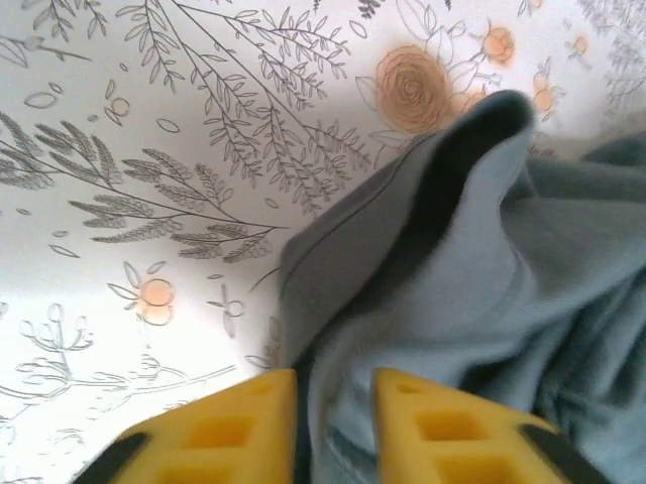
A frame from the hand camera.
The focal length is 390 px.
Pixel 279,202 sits 16 cm from the camera.
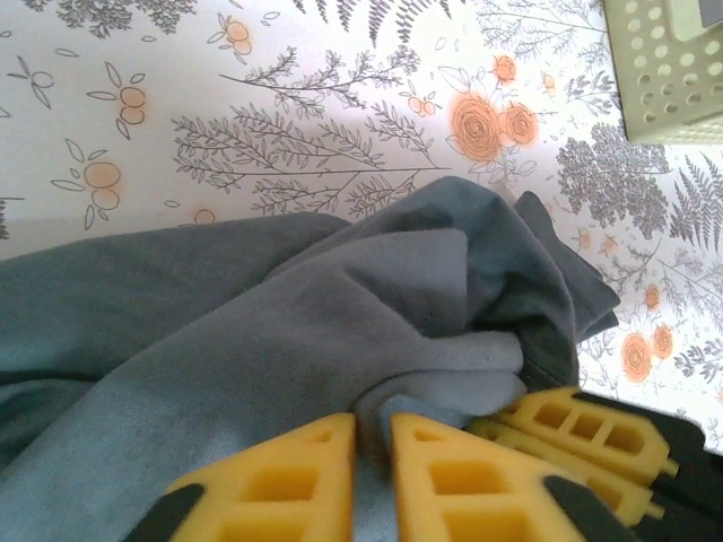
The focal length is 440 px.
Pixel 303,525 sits 6 cm from the camera.
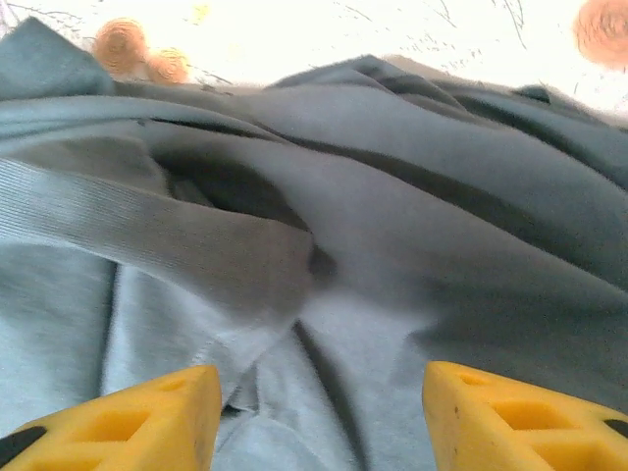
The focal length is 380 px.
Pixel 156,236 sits 11 cm from the camera.
